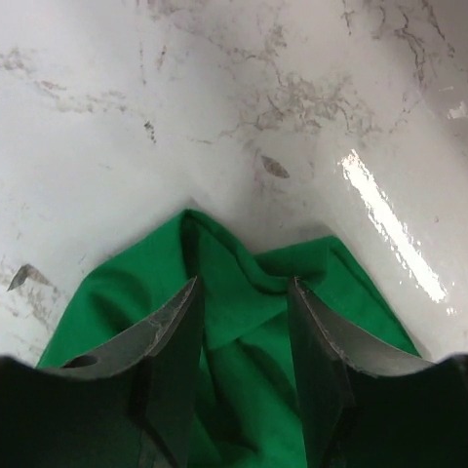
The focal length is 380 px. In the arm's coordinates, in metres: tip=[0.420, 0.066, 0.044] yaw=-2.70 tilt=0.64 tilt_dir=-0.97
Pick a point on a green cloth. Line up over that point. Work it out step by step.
Green cloth: at (246, 424)
Spot straight below the gripper: (250, 271)
Offset right in the image ≈ -0.003 m
Offset up in the image ≈ -0.076 m
Image right, in the arm's axes = (cos(yaw), sin(yaw)) = (cos(-2.70), sin(-2.70)) = (-0.904, -0.427)
Image up, in the arm's axes = (-sin(yaw), cos(yaw)) = (0.427, -0.904)
Move = offset right * image right + offset up * image up = -0.003 * (-0.904, -0.427) + (-0.076) * (0.427, -0.904) = (-0.030, 0.070) m
Goal = tip + move = (0.420, 0.066) + (-0.030, 0.070) = (0.390, 0.136) m
Distance to move = sqrt((-0.030)^2 + 0.070^2) = 0.076 m
Lined up to begin with (within 0.02 m)? 0.076 >= 0.02, so no
